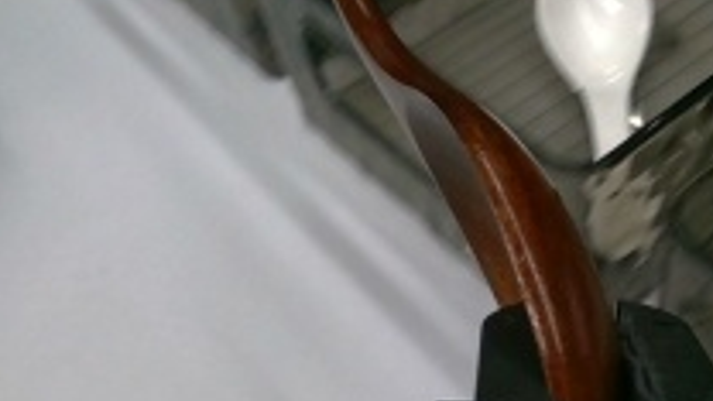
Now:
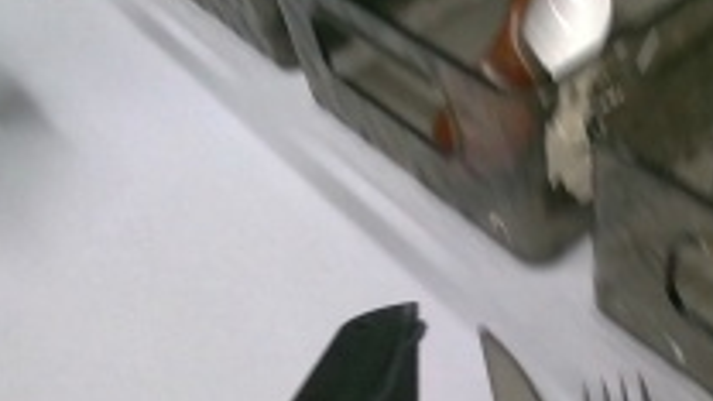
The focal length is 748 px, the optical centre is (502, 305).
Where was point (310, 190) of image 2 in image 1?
[299, 234]
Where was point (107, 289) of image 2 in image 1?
[58, 356]
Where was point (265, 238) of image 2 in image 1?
[247, 295]
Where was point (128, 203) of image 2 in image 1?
[83, 243]
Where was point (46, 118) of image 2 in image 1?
out of view
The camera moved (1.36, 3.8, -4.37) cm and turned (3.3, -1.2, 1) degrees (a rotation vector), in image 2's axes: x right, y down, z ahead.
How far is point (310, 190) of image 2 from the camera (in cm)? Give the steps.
Same point in image 1: (299, 234)
Lens distortion: small
With the camera's turn undone = (299, 234) rotated by (-3.3, 1.2, -1) degrees = (316, 281)
Disparity in y = 281 - 190 = 91 px
Pixels from centre = 281 - 305 = -24 px
Depth = (focal length * move down - pixels from centre * move ahead) / disparity = (748 * 3.8 - (-24) * (-4.37)) / 91 = (2842.4 - 104.88) / 91 = 2737.52 / 91 = 30.1 cm
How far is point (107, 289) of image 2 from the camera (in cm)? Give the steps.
Same point in image 1: (58, 356)
Lens distortion: small
With the camera's turn undone = (58, 356) rotated by (-3.3, 1.2, -1) degrees = (78, 406)
Disparity in y = 406 - 289 = 117 px
Pixels from centre = 406 - 305 = 101 px
Depth = (focal length * move down - pixels from centre * move ahead) / disparity = (748 * 3.8 - 101 * (-4.37)) / 117 = (2842.4 - (-441.37)) / 117 = 3283.77 / 117 = 28.1 cm
